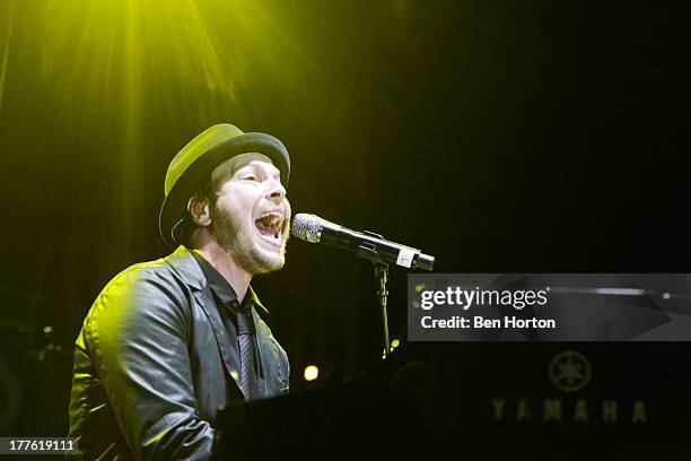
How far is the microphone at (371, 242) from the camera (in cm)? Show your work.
Edge pixels: (291, 222), (433, 268)
Real size across the line of sight ≈ 27.3 cm
Size in the image = √((433 − 291)² + (268 − 222)²) = 149 px
Focal length ≈ 1910 px
Depth = focal length × real size ÷ size in the image = 1910 × 27.3 ÷ 149 = 350.0 cm
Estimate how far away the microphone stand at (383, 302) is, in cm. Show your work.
Edge pixels: (369, 231), (390, 354)
Real size across the line of sight ≈ 23.0 cm
Size in the image = √((390 − 369)² + (354 − 231)²) = 125 px
Depth = focal length × real size ÷ size in the image = 1910 × 23.0 ÷ 125 = 351.4 cm
